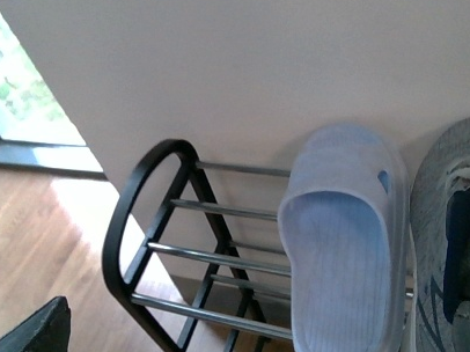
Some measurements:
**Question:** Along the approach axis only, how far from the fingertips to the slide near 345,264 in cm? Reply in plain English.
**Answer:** Measured along the approach axis, the fingertips are short of the slide near 345,264 by 22.7 cm.

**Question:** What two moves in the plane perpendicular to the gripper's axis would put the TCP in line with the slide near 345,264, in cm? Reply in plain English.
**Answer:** Aligning the claw with the slide near 345,264 in the tool frame takes 8.9 cm to the right and 15.6 cm down.

